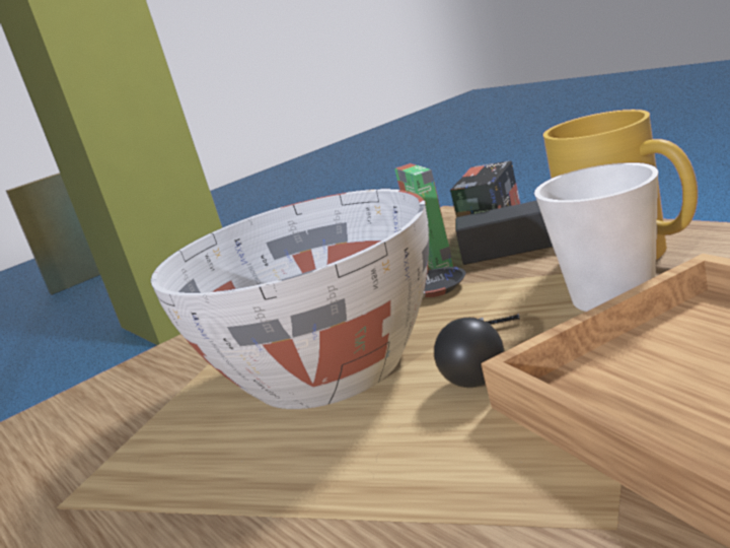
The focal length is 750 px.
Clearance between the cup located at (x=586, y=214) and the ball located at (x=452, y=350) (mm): 82 millimeters
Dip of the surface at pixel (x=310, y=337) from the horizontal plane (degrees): 73°
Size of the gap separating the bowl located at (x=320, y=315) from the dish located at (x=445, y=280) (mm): 42 millimeters
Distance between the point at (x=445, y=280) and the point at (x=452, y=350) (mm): 199 millimeters
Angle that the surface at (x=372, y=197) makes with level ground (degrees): 86°
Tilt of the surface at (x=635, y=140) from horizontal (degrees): 89°
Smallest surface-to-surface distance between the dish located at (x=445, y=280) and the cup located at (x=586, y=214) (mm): 94 millimeters
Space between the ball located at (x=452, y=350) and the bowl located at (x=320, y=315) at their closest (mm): 24 millimeters
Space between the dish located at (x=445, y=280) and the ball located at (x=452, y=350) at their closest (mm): 124 millimeters
